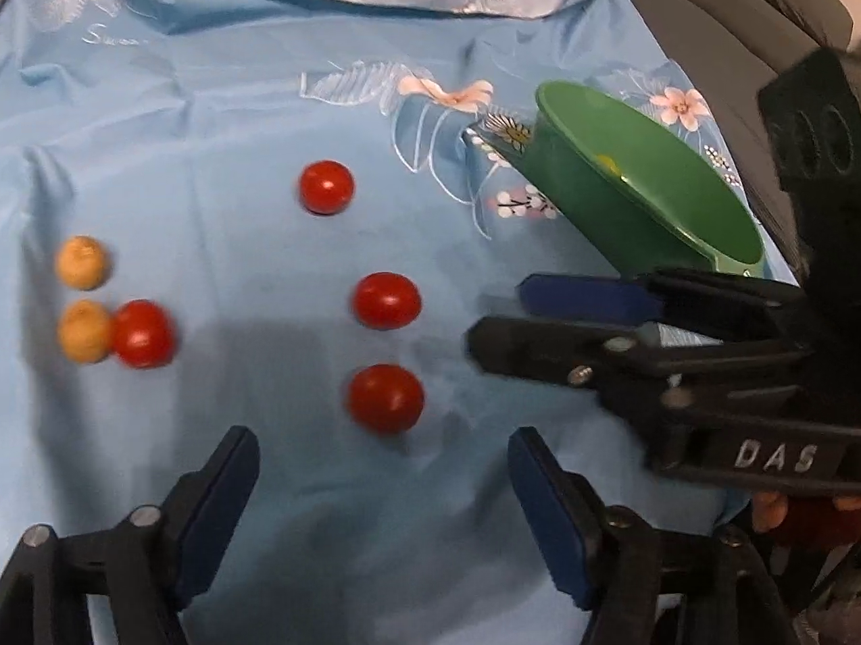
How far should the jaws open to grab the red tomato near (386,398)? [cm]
2.8 cm wide.
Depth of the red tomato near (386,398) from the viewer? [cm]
Its depth is about 14.9 cm.
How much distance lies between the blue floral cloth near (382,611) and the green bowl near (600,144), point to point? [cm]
About 37.8 cm apart.
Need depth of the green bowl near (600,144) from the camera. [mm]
Its depth is about 312 mm.
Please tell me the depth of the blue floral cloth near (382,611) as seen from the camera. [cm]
It's roughly 11.3 cm from the lens.
